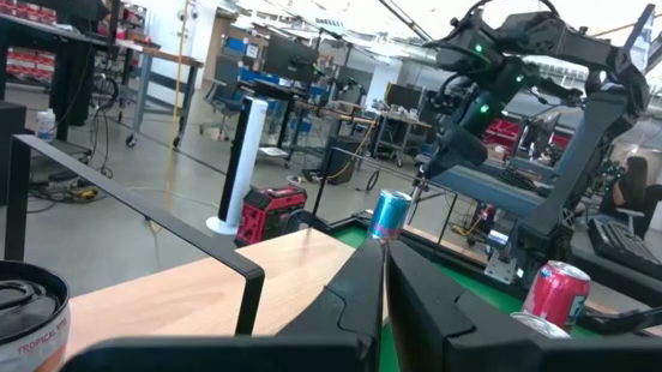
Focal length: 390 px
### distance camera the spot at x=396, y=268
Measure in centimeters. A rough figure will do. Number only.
9

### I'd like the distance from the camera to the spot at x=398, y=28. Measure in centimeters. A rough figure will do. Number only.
467

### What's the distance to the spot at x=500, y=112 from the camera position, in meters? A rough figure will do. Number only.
0.55

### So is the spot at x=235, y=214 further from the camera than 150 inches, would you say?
no

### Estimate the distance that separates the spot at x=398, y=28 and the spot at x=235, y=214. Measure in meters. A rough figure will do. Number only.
3.31

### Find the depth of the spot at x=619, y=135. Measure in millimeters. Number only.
623

